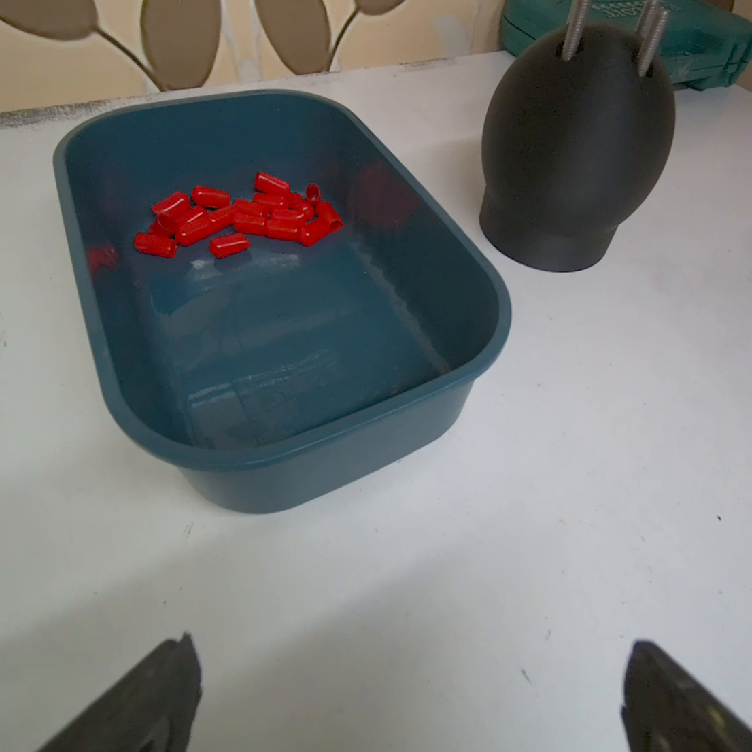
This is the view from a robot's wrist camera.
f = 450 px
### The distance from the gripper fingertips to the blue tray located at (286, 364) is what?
Around 184 mm

